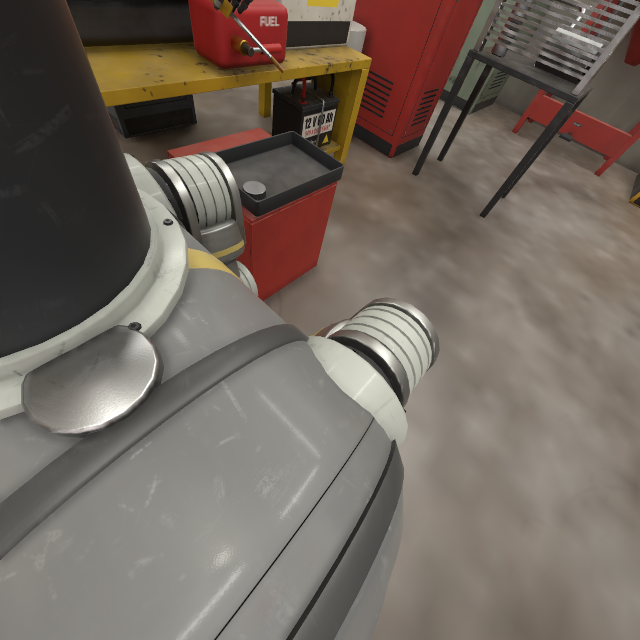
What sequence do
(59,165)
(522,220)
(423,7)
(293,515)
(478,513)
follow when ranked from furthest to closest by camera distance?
(522,220) > (423,7) > (478,513) > (293,515) > (59,165)

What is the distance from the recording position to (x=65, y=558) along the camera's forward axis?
4.49 inches

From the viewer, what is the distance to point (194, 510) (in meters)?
0.126

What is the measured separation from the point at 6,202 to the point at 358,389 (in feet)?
0.652

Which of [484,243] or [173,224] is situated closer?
[173,224]

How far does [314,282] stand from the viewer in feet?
3.240

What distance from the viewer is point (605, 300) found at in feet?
4.103

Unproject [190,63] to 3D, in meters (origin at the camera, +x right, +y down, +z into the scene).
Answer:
(-0.352, -0.698, 0.762)

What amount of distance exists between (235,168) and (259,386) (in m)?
0.696

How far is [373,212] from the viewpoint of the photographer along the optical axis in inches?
50.70

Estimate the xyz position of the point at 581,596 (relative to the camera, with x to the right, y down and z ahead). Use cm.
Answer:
(58.5, 61.8, 62.6)

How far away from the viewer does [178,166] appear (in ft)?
1.123

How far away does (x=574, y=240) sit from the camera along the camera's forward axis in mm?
1492

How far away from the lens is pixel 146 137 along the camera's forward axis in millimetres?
1277

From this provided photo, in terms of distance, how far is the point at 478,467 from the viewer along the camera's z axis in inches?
29.15

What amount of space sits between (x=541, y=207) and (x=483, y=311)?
1.072 metres

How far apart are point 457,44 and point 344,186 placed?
2.779ft

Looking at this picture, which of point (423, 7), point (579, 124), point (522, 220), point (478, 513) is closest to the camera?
point (478, 513)

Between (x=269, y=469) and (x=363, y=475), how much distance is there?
0.057 m

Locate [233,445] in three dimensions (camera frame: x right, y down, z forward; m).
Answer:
(-0.045, 0.065, 0.145)

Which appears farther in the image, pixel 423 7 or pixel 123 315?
pixel 423 7

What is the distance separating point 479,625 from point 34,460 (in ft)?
2.755

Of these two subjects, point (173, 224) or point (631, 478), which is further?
point (631, 478)
